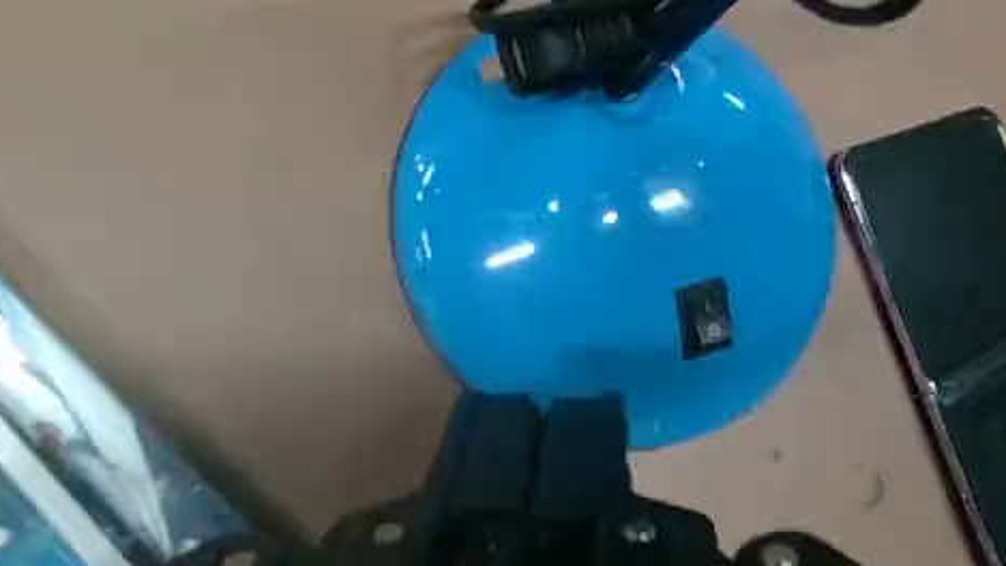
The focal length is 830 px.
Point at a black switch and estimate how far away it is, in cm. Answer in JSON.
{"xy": [702, 305], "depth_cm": 22.1}
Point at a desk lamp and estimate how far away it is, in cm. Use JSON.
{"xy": [612, 209], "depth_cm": 25.3}
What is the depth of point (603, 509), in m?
0.11
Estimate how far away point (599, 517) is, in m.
0.10
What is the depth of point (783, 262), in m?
0.26
